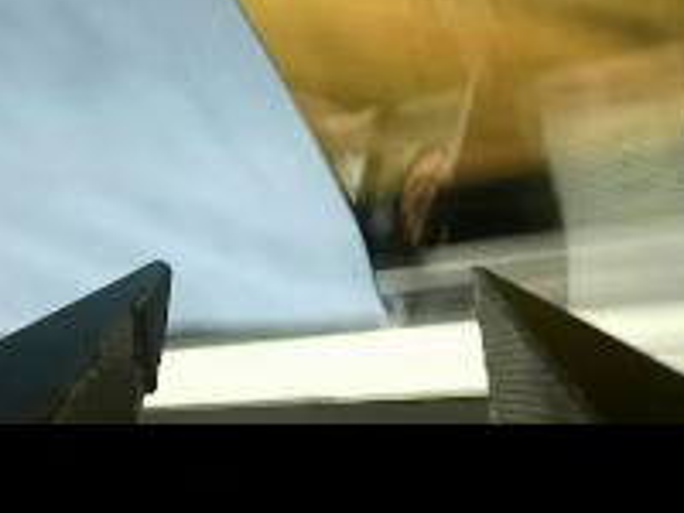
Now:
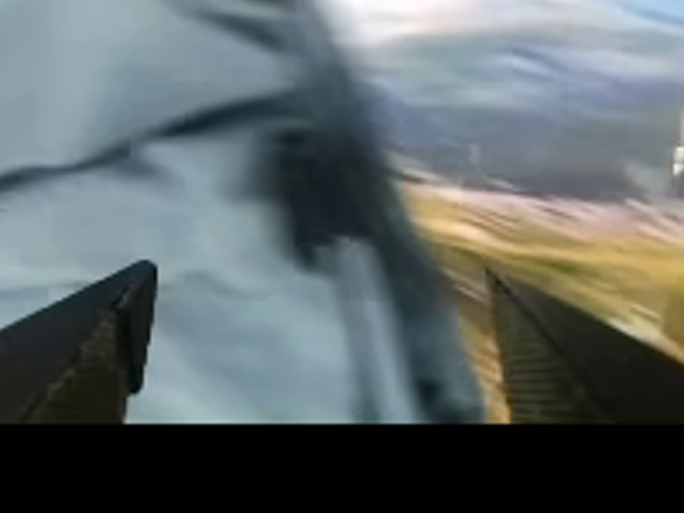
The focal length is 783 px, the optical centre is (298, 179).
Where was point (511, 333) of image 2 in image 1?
on the gripper
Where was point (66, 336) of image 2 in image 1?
on the gripper
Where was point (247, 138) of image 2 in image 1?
out of view
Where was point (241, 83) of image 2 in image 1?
out of view
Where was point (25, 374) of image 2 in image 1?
on the gripper
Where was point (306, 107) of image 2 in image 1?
out of view
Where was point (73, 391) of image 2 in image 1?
on the gripper
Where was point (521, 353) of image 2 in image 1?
on the gripper
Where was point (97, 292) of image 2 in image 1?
on the gripper
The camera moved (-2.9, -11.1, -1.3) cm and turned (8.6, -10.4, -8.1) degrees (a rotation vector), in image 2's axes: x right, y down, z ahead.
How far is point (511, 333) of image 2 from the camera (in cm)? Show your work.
In image 1: it moves with the camera, so can't triangulate
Depth by eye: about 17.7 cm
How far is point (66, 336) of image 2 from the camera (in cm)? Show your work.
In image 1: it moves with the camera, so can't triangulate
Depth by eye: about 14.6 cm
